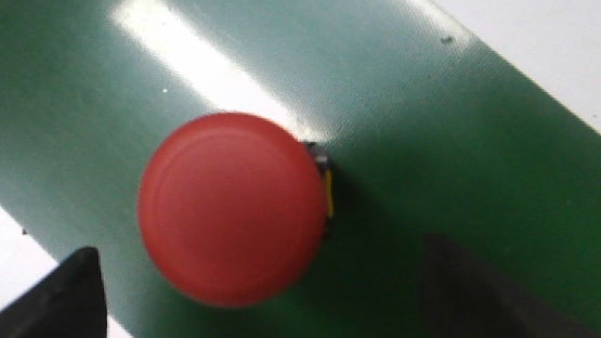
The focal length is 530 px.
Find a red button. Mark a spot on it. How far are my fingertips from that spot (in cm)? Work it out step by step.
Where the fingertips would meet: at (270, 283), depth ~ 11.7 cm
Red button: at (232, 204), depth ~ 9.6 cm
Forward = object depth - fingertip depth = 9.6 - 11.7 = -2.1 cm
Right of the fingertips ~ -0.7 cm
Down from the fingertips ~ -2.0 cm
Straight-line distance = sqrt(forward**2 + right**2 + down**2) = sqrt((-2.1)**2 + (-0.7)**2 + (-2.0)**2) = 3.0 cm
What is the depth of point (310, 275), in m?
0.17
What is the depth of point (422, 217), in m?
0.17
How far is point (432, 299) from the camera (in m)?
0.11
